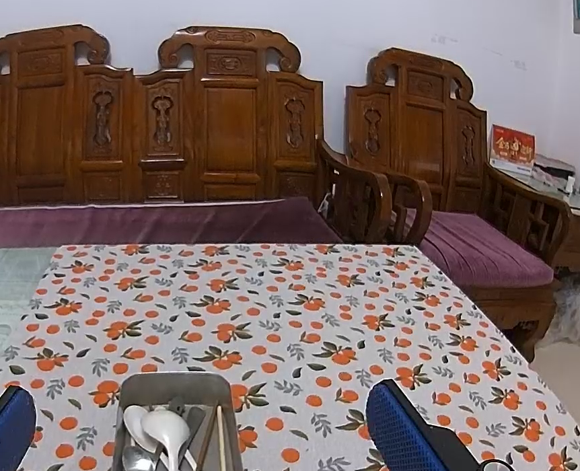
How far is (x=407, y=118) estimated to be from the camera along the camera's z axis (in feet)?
5.306

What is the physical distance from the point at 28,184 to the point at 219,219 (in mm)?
736

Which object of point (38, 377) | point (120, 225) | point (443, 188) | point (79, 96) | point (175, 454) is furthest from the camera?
point (443, 188)

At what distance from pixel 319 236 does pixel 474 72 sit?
1.138 m

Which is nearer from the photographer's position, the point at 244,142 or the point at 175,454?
the point at 175,454

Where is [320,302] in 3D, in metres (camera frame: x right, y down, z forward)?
(0.055, 0.115, 0.719)

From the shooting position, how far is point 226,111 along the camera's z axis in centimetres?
144.7

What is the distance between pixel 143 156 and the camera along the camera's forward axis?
1394 millimetres

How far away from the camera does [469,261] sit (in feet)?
3.867

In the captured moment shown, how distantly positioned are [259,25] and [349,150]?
0.589 metres

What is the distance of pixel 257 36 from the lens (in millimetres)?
1411

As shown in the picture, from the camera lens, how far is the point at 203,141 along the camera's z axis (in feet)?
4.733

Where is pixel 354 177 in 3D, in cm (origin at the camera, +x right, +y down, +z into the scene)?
(19.4, -16.9, 120.4)

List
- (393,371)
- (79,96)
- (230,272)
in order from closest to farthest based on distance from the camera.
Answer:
(393,371)
(230,272)
(79,96)

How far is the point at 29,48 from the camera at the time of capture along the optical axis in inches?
47.30

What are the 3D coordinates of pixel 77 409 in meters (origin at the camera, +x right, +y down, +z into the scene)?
(-0.247, 0.207, 0.413)

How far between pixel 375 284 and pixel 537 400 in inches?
15.29

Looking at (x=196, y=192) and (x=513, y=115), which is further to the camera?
(x=513, y=115)

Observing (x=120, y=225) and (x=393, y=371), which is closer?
(x=393, y=371)

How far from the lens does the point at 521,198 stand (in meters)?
1.488

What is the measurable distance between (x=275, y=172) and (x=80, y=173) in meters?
0.714

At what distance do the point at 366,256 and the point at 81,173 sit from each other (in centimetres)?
104.3

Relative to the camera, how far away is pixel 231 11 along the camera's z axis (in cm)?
137.7
